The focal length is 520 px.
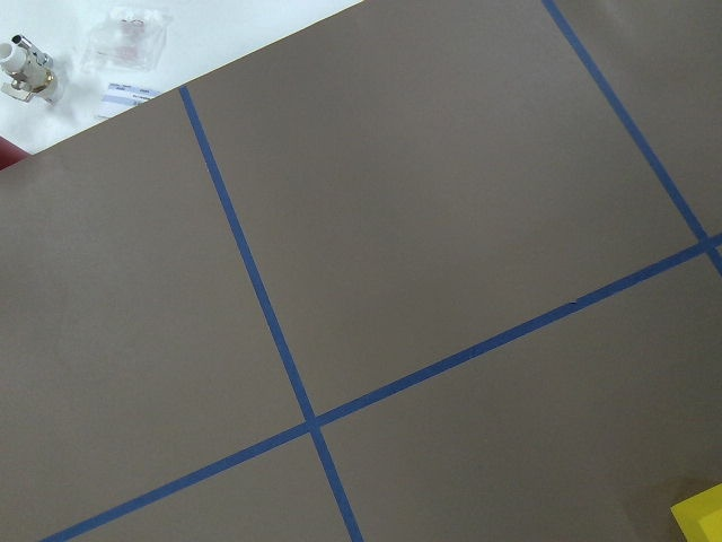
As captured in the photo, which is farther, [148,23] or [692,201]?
[148,23]

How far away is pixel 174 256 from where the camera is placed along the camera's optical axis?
546 mm

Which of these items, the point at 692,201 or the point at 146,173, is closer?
the point at 692,201

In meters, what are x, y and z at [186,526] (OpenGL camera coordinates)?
(-0.161, -0.234, -0.483)

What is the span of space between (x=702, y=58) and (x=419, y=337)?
1.319ft

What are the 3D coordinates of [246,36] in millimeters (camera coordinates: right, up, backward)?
(-151, 311, -689)

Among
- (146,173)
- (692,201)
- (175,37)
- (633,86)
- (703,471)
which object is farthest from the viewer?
(175,37)

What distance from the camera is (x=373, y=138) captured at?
54.9cm

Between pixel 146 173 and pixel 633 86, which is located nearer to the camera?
pixel 633 86

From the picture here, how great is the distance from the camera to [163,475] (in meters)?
0.50

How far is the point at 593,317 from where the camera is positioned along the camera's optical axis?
48.1 cm

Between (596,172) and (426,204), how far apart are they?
0.548 ft

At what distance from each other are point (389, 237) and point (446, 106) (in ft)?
0.50

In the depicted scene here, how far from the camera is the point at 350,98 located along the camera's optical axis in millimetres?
563

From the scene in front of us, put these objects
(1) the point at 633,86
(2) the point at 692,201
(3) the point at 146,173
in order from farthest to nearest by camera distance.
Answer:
(3) the point at 146,173 > (1) the point at 633,86 > (2) the point at 692,201

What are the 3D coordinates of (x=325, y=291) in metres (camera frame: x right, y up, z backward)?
(-0.035, -0.018, -0.518)

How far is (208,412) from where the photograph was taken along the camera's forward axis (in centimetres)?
50.4

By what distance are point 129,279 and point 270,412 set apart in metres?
0.21

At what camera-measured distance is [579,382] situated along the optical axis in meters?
0.47

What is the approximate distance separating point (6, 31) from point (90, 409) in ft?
1.94

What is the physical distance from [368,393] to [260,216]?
8.35 inches

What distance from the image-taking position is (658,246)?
19.23 inches

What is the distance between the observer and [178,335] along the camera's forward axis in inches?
20.69
